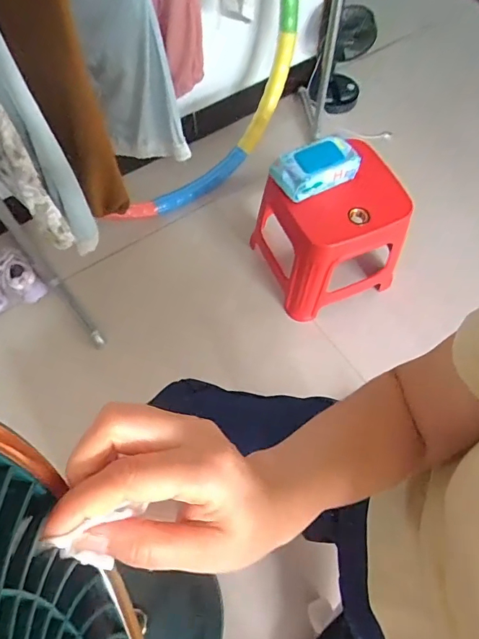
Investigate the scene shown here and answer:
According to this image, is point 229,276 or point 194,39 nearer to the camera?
point 194,39

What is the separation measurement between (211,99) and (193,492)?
1418mm

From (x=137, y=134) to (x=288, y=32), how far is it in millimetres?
621

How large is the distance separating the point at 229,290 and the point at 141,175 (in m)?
0.48

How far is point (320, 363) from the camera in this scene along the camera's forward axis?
1.35 m

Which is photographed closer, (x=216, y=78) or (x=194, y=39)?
(x=194, y=39)

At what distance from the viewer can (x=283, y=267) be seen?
1094 mm

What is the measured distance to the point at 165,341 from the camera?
1394 millimetres

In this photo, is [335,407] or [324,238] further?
[324,238]

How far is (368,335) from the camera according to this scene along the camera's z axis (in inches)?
44.97

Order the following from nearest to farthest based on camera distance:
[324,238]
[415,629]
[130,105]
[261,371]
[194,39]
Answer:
[415,629]
[194,39]
[130,105]
[324,238]
[261,371]

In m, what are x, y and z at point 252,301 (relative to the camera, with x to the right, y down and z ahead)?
(0.040, -0.053, 1.316)

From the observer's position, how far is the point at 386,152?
4.414 feet

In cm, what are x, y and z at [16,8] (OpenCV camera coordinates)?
(-28.7, -40.0, 56.4)

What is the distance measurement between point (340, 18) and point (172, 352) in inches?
40.52

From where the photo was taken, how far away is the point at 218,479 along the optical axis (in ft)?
0.64

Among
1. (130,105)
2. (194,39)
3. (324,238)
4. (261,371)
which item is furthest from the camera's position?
(261,371)

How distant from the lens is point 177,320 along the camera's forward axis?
54.21 inches

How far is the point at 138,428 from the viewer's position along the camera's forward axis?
198mm

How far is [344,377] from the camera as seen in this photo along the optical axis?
4.387 ft

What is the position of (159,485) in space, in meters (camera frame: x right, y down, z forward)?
(-0.034, 0.071, 0.187)

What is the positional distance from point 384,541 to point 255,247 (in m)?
0.90

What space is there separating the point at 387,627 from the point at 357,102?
1.36 meters
